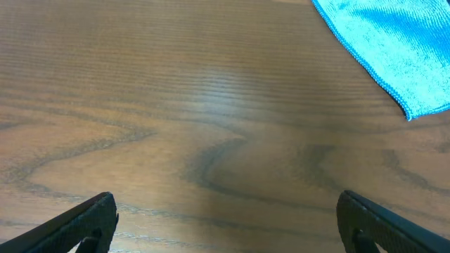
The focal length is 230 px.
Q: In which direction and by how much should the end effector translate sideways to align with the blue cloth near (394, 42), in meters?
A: 0.186 meters to the right or so.
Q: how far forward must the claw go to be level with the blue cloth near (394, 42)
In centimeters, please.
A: Around 19.3 centimeters forward.
